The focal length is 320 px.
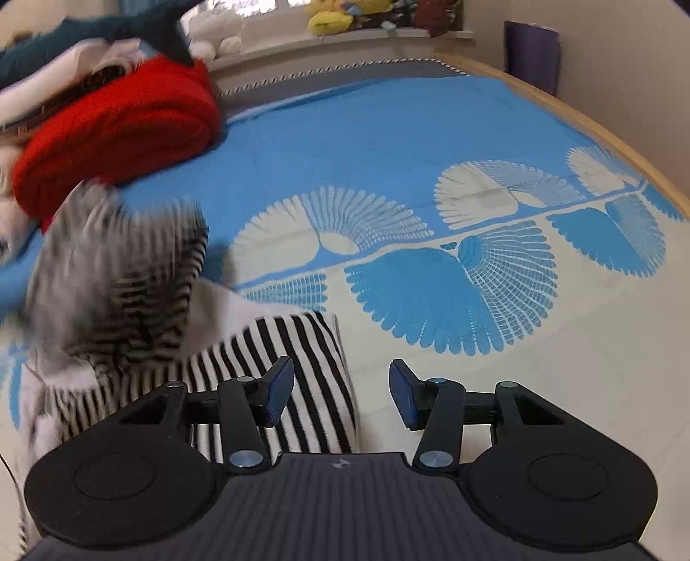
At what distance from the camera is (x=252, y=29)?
937mm

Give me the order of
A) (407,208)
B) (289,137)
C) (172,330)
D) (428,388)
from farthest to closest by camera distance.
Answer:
(289,137) → (407,208) → (172,330) → (428,388)

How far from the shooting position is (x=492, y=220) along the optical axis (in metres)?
0.386

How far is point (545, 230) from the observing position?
1.194 ft

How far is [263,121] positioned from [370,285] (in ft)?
1.888

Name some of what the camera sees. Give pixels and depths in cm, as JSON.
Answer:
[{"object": "bedspread", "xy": [388, 143], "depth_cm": 54.2}, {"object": "folded red blanket", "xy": [116, 129], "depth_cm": 48.7}]

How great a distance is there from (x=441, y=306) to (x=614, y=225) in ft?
1.107

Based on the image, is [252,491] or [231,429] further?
[231,429]

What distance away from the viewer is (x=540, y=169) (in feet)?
1.483

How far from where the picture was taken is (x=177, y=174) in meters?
0.595

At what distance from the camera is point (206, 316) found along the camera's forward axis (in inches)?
12.82

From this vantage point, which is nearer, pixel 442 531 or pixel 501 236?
pixel 442 531

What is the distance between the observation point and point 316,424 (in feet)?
0.797

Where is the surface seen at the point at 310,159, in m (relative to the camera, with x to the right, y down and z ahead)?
(-0.056, -0.231, 0.535)

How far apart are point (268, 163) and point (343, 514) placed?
58.3 cm

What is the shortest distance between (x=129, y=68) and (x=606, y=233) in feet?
3.302

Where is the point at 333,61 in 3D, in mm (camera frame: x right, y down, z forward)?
(-33, -816, 943)

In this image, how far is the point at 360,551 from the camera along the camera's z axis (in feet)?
0.118
